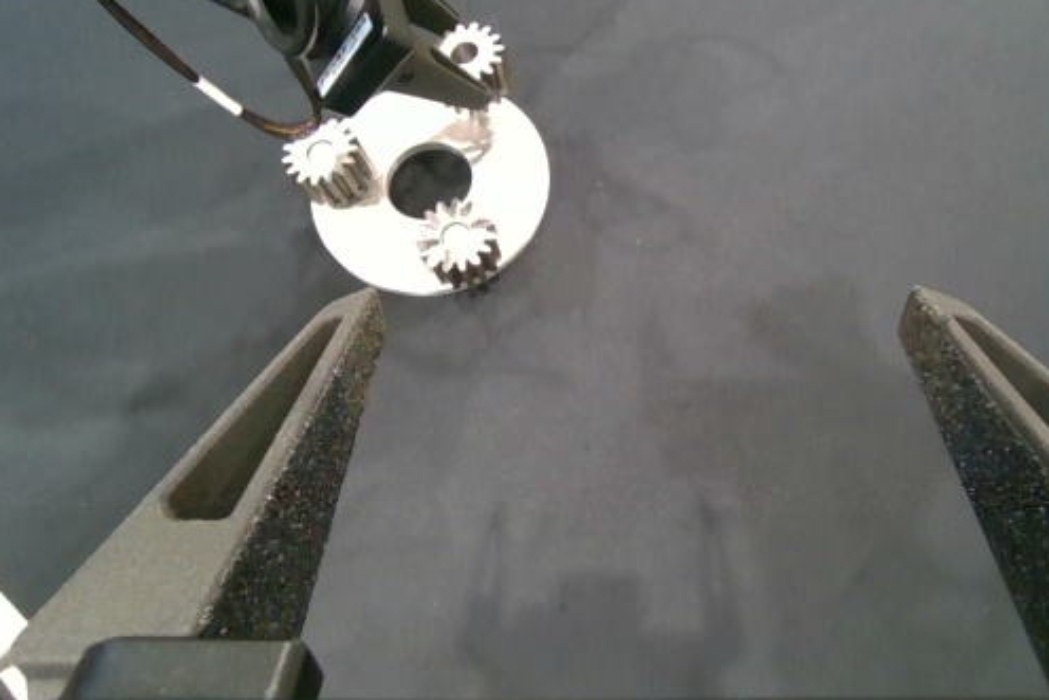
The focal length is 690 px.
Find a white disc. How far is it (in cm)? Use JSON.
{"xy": [407, 125], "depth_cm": 41.4}
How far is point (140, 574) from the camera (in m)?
0.070
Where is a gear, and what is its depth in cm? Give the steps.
Location: (330, 170)
Edges: (299, 185), (362, 151)
Size in the image = sqrt((362 - 299)^2 + (185 - 151)^2) = 72 px
Physical size: about 3.9 cm
Distance = focal length * physical size / size in the image = 690 * 3.9 / 72 = 37.4 cm
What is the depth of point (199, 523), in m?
0.076
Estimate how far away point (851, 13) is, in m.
0.435
